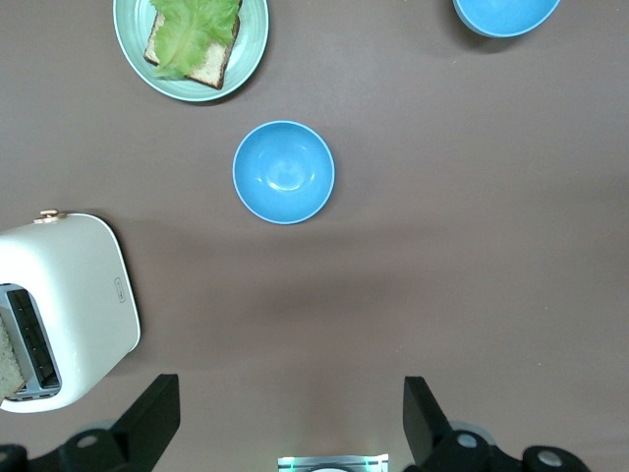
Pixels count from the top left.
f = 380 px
**Judging by the image, how wide do you think the bowl at pixel (282,161) is?
1: 26.7 centimeters 2: 13.4 centimeters**
2

**depth of the bowl at pixel (282,161)
1: 11.1 centimeters 2: 24.2 centimeters 3: 53.0 centimeters**
3

